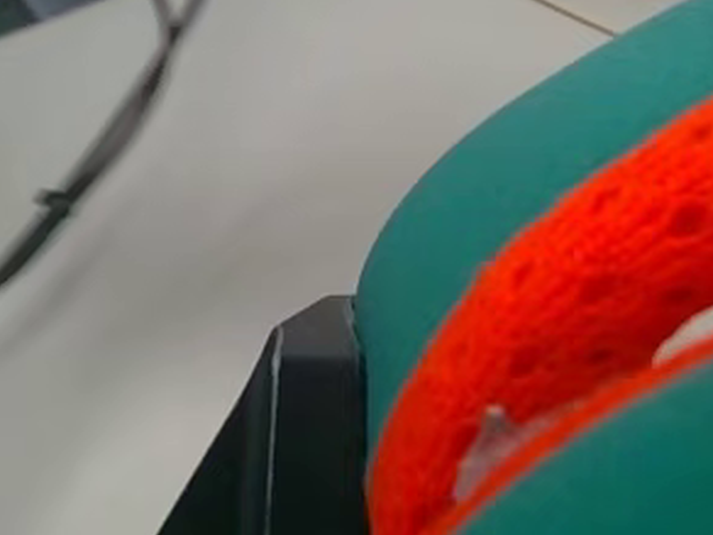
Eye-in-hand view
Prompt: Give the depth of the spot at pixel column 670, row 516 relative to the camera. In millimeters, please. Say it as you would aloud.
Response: fifty-three millimetres

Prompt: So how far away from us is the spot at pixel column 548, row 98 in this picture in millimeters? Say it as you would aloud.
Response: seventy-eight millimetres

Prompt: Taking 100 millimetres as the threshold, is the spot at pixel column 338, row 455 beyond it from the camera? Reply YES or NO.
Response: NO

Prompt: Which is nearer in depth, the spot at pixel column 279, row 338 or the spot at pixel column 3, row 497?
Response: the spot at pixel column 279, row 338

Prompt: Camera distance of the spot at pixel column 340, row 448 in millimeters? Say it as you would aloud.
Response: sixty-seven millimetres

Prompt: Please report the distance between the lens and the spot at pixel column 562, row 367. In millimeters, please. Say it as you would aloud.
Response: sixty-four millimetres

